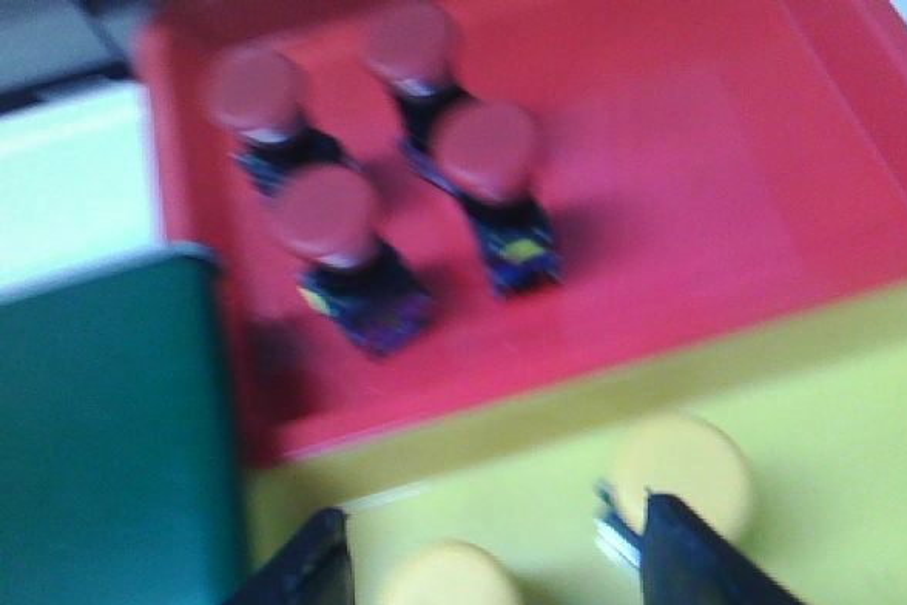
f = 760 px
Is the robot's tool lined up with the red button @ x=327, y=209, allowing 1.3 in of error? Answer yes or no.
Answer: no
Is the robot's tool lined up with the red tray @ x=759, y=161, allowing 2 in of error? Answer yes or no.
Answer: no
What's the depth to the red button @ x=327, y=209? No need to be exact.
Answer: about 10 in
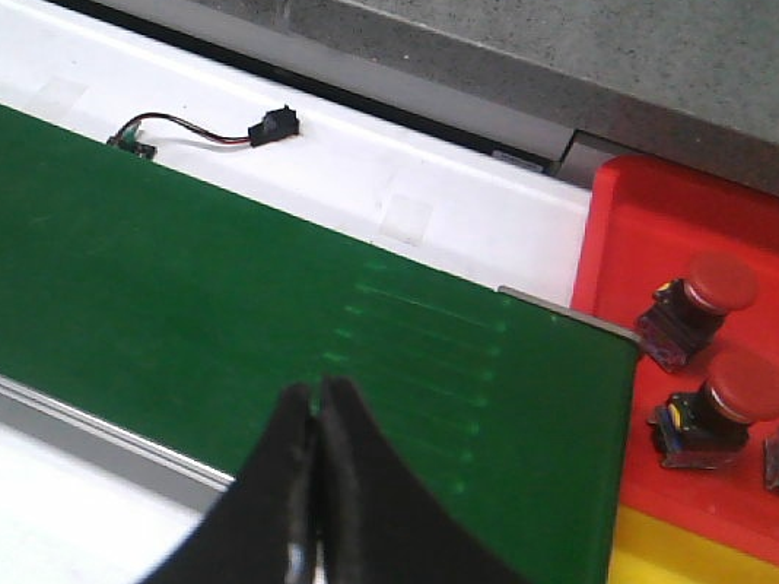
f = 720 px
Is the robot's tool lined up with the green conveyor belt @ x=159, y=301, allowing 2 in of error? Answer yes or no.
Answer: no
What's the depth to the green conveyor belt @ x=159, y=301? No need to be exact.
Answer: about 14 in
